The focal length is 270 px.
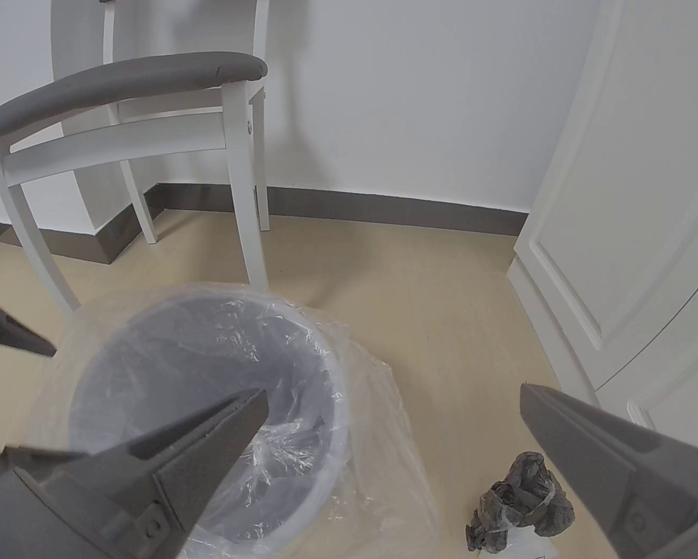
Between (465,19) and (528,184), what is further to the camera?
(528,184)

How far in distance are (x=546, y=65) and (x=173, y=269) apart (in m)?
1.075

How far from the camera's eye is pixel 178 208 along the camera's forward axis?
2.680 ft

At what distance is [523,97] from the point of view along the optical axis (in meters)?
0.537

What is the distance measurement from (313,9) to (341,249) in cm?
59.1

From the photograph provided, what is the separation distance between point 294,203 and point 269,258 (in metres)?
0.207

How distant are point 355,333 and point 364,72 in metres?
0.592

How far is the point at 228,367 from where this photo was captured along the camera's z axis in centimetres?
26.4

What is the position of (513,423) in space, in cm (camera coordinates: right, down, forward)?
(27.1, 25.4, 39.3)

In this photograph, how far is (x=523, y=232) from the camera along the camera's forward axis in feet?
1.890

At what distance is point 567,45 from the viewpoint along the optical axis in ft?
1.363

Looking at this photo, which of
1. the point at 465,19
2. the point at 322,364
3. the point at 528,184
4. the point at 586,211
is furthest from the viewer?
the point at 528,184

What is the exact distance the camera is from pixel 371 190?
765mm

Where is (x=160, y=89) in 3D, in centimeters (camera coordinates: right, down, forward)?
(-17.9, -16.5, 19.3)

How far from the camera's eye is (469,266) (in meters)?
0.698

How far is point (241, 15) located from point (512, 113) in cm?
72.8

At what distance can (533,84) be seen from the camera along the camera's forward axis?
1.667 feet

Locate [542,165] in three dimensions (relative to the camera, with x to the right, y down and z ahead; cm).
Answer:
(57.4, -33.6, 65.6)

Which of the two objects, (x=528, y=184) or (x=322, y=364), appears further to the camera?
(x=528, y=184)

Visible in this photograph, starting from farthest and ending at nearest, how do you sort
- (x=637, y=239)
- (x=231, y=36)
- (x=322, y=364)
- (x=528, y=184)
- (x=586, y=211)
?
(x=528, y=184) → (x=231, y=36) → (x=586, y=211) → (x=637, y=239) → (x=322, y=364)

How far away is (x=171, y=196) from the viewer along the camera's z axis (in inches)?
31.09

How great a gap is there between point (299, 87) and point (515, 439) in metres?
0.861

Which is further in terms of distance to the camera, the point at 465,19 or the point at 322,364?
the point at 465,19
